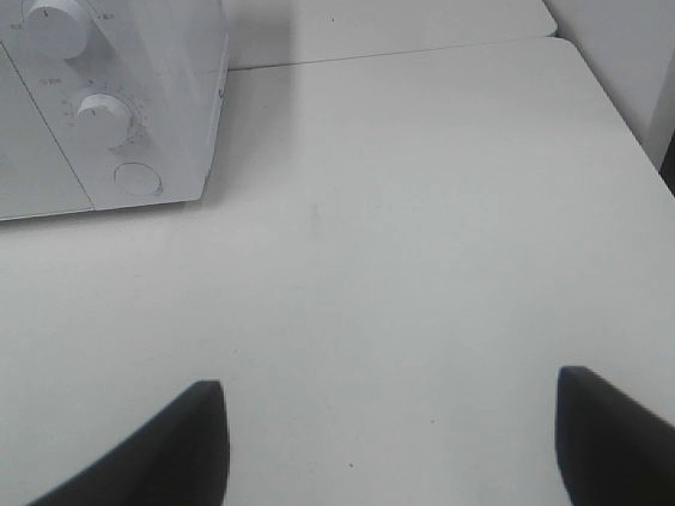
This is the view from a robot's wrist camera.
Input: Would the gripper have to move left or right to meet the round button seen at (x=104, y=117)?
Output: left
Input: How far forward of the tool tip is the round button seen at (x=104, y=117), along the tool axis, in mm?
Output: 360
